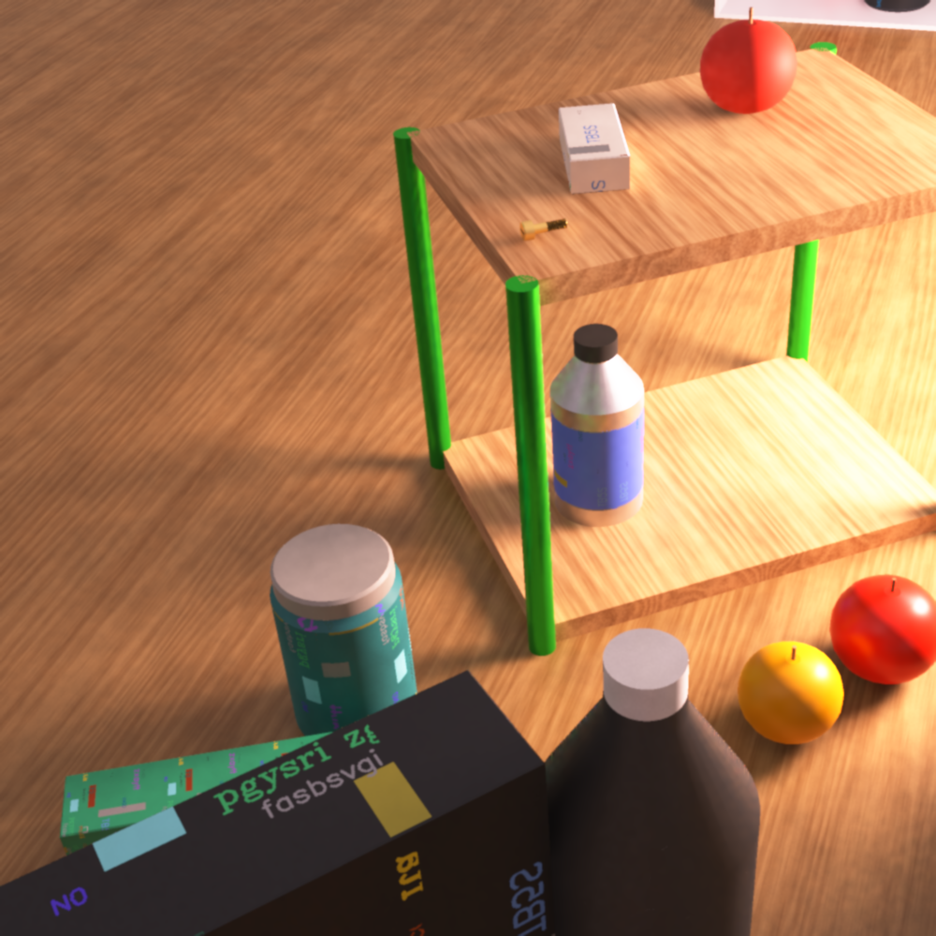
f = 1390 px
Could you estimate how far the box at <593, 149> is from the camera (cm)?
Looks like 84.2 cm.
Estimate the camera's range to the jar at <341, 626>. I need it in cm.
Maybe 80.3 cm.
What's the camera's distance to the bottle at <597, 432> (cm)?
Approximately 95.1 cm.
Between the bolt at <540, 227> and the spot at <730, 467>, which is nearer the lens?
I'd say the bolt at <540, 227>.
depth from camera for the spot at <79, 893>
I need it in cm.
About 45.5 cm.
So how far away from us is the spot at <529, 845> in this picture (cm)?
Its depth is about 50.6 cm.
Compare the depth of the spot at <372, 782> and the spot at <706, 122>; which is closer to the camera?
The nearer one is the spot at <372, 782>.
what is distance of the spot at <426, 95> to the camera
I need it in cm.
Looks like 170.1 cm.
